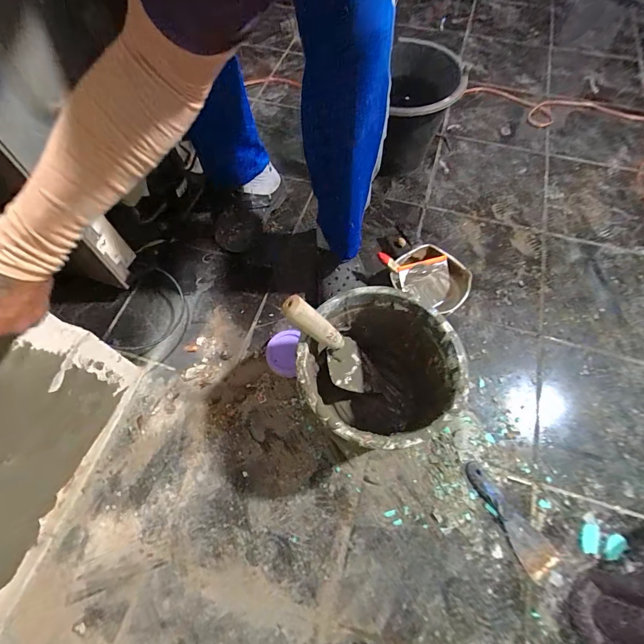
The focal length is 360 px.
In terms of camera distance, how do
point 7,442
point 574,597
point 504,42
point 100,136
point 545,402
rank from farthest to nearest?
point 504,42 > point 545,402 > point 574,597 > point 7,442 > point 100,136

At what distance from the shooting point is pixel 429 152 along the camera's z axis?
3.414ft

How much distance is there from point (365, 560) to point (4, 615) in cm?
56.6

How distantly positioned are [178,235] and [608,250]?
3.467ft

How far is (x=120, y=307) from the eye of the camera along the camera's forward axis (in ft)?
2.682

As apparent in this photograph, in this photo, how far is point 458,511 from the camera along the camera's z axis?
634mm

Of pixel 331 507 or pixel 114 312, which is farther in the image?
pixel 114 312

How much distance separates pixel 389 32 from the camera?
0.436 m

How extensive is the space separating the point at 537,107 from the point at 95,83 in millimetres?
1313

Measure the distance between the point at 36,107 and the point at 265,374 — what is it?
0.546m

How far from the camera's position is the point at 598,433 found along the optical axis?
69.4 cm

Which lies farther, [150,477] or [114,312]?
[114,312]

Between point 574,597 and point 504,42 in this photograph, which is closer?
point 574,597

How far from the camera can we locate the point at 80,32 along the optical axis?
0.492 metres

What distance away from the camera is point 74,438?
23.79 inches

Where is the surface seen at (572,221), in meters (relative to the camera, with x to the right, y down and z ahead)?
(0.668, -0.269, 0.956)

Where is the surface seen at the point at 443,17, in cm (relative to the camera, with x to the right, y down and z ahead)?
(49.9, -125.2, 147.4)

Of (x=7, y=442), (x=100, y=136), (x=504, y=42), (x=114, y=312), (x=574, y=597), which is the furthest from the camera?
(x=504, y=42)

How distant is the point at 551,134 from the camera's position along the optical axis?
1.070 m

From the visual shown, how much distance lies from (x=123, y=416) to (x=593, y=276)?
1100 millimetres

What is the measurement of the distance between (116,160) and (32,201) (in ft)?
0.273

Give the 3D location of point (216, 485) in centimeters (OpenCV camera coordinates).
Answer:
(-19.5, 30.1, 66.1)

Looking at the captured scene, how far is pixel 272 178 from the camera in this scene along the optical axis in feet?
3.030
